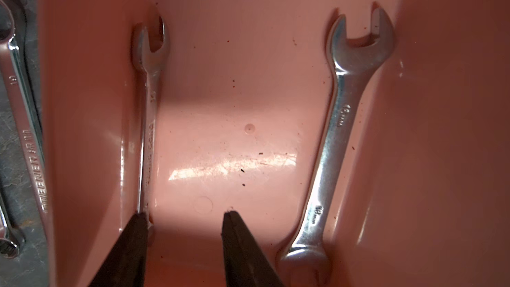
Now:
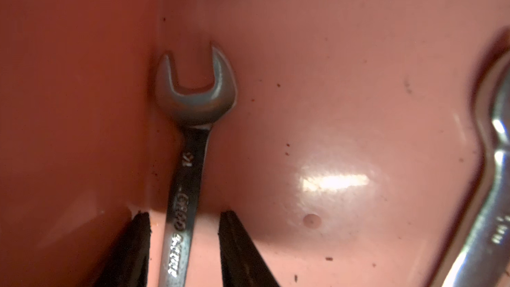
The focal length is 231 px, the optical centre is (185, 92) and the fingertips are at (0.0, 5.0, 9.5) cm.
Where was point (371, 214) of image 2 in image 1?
[282, 121]
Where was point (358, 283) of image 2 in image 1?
[278, 167]
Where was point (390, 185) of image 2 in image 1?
[291, 102]
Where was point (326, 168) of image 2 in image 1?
[255, 94]
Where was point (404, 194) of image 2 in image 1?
[298, 107]
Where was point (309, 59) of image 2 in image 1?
[241, 26]
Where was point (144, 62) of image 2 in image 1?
[130, 29]
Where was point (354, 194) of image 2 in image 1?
[272, 109]
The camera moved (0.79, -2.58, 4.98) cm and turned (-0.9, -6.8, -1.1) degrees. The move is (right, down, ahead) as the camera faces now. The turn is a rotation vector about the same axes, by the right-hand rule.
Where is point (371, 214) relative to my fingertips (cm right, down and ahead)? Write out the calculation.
Match in image 1: (282, 121)
Lens distortion: small
Without the rotation = (282, 121) rotated by (0.9, 6.8, 1.1) degrees = (315, 121)
Disparity in y = 121 − 214 = -93 px
Pixels from centre = 121 − 92 = 29 px
Depth = (focal length × move down − pixels from centre × move ahead) ÷ disparity = (231 × (-2.58) − 29 × 4.98) ÷ (-93) = (-595.98 − 144.42) ÷ (-93) = -740.4 ÷ (-93) = 8.0 cm
Right of the camera ≈ 6.4 cm
Down from the camera ≈ 4.0 cm
From the fingertips = (right, down, depth) − fingertips = (6.4, 4.0, 8.0) − (0.0, 5.0, 9.5) = (6.4, -1.0, -1.5) cm
If I closed now, would that point be between the fingertips? no
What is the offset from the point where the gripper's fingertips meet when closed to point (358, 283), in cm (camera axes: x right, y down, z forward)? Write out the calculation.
Match in image 1: (278, 167)
Lens distortion: small
Without the rotation = (278, 167) rotated by (0.9, 6.8, 1.1) degrees = (309, 169)
Disparity in y = 169 − 283 = -114 px
Pixels from centre = 169 − 92 = 77 px
Depth = (focal length × move down − pixels from centre × move ahead) ÷ disparity = (231 × (-2.58) − 77 × 4.98) ÷ (-114) = (-595.98 − 383.46) ÷ (-114) = -979.44 ÷ (-114) = 8.6 cm
Right of the camera ≈ 6.5 cm
Down from the camera ≈ 6.7 cm
From the fingertips = (right, down, depth) − fingertips = (6.5, 6.7, 8.6) − (0.0, 5.0, 9.5) = (6.5, 1.7, -0.9) cm
If I closed now, would that point be between the fingertips? no
